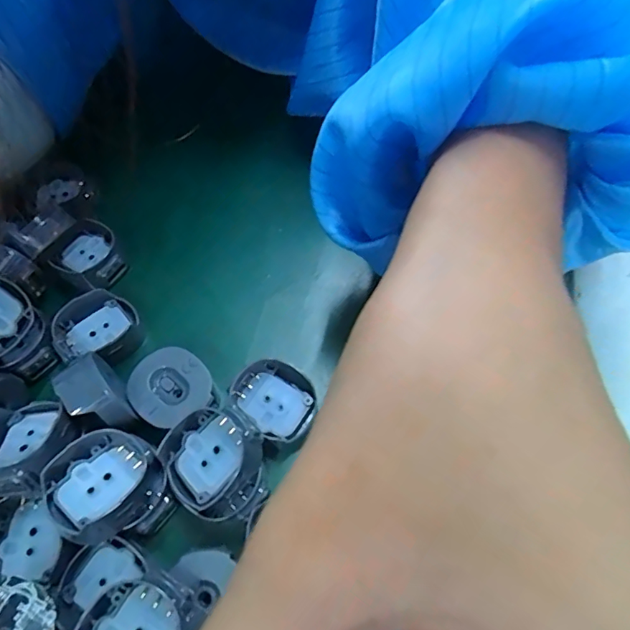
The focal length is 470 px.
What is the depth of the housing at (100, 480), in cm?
13.5
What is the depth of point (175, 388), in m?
0.150
